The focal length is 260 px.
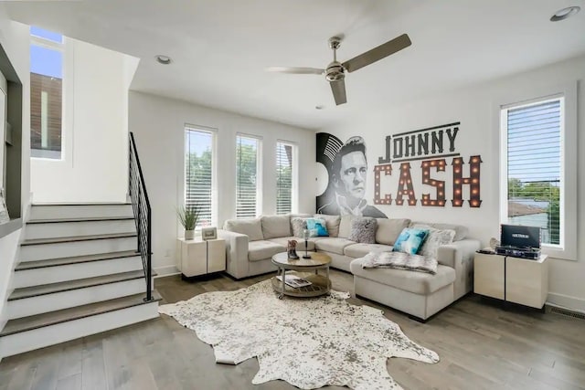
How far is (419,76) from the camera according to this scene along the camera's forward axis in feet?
11.6

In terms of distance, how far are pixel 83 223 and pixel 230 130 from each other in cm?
277

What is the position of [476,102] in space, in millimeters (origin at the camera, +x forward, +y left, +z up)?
(3836, -2681, 1344)

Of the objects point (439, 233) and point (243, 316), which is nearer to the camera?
point (243, 316)

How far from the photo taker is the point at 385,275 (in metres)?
3.03

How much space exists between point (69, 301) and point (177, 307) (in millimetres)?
1014

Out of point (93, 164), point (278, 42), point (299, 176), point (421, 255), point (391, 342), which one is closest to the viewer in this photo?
point (391, 342)

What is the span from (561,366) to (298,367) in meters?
2.04

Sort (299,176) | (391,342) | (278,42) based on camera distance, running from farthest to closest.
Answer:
(299,176) > (278,42) > (391,342)

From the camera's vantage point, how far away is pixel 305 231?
12.5ft

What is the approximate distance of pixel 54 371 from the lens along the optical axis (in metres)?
1.96

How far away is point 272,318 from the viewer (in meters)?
2.76

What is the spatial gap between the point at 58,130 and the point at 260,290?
4.35 metres

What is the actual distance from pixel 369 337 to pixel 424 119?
11.7ft

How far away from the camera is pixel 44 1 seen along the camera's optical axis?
2.19m

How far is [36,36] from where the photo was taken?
170 inches

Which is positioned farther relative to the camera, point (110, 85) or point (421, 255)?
point (110, 85)

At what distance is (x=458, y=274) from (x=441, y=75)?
258 centimetres

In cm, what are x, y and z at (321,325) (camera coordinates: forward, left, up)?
(261, -29, -130)

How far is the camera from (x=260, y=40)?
2730mm

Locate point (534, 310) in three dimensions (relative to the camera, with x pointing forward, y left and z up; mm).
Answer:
(3061, -2808, -1338)

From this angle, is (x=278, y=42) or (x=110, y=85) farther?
(x=110, y=85)

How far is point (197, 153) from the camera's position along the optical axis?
4703 millimetres
